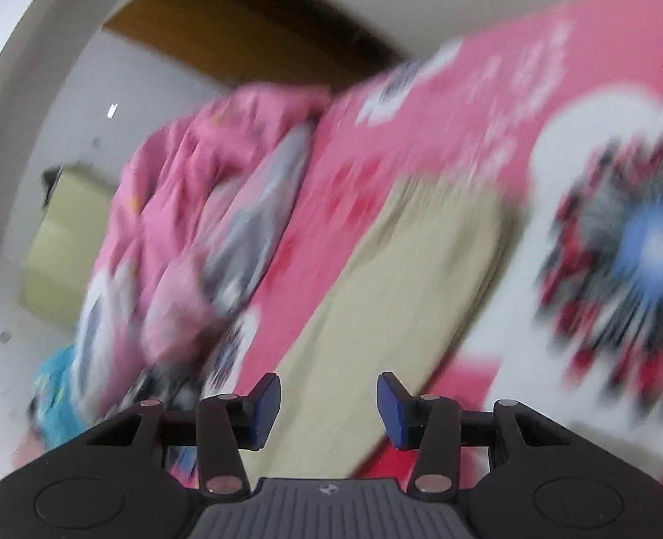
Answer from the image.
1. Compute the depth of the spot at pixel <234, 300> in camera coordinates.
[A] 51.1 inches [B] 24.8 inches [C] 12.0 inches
[B]
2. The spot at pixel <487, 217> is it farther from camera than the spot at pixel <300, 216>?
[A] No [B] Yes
[A]
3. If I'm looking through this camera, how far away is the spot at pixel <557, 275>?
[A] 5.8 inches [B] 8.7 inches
[A]
